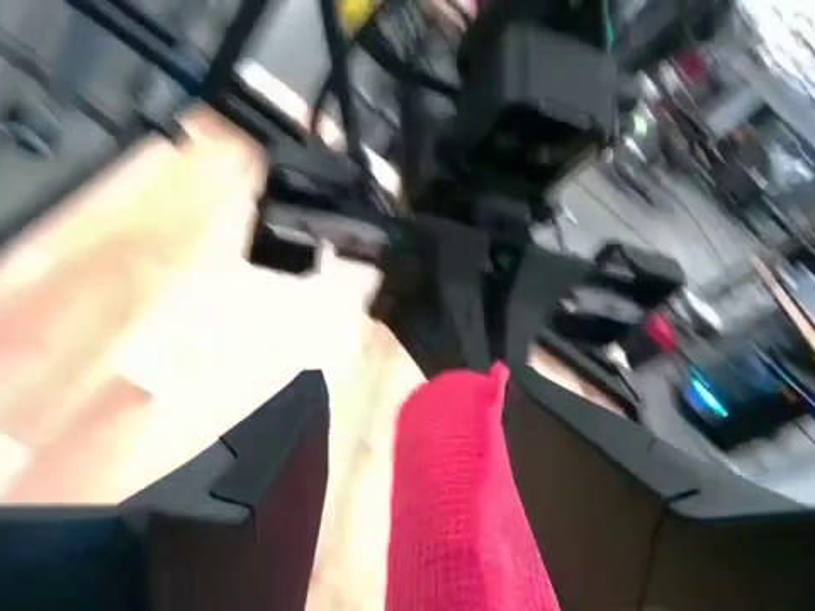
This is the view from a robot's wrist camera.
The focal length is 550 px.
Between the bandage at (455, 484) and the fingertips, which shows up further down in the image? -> The bandage at (455, 484)
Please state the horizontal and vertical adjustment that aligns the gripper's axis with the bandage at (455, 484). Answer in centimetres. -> Right: 1.2 cm / down: 3.2 cm
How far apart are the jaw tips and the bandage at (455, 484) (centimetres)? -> Roughly 3.7 cm
